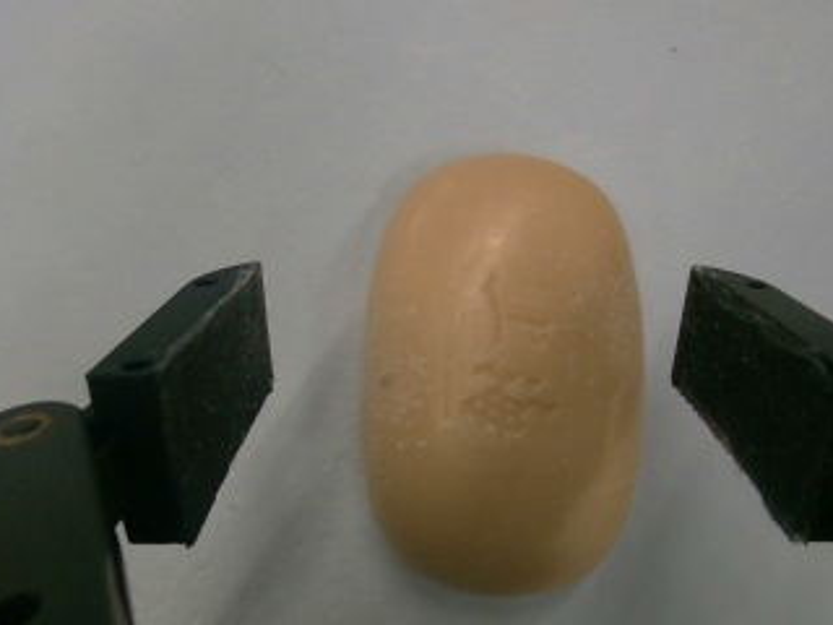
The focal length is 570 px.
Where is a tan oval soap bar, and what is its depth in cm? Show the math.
Location: (503, 360)
Edges: (503, 157), (503, 592)
Size in the image = 592 - 157 = 435 px
Physical size ≈ 9.0 cm
Distance = focal length × physical size / size in the image = 570 × 9.0 / 435 = 11.8 cm
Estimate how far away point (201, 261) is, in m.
0.139
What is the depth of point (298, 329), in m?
0.136
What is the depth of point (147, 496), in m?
0.073
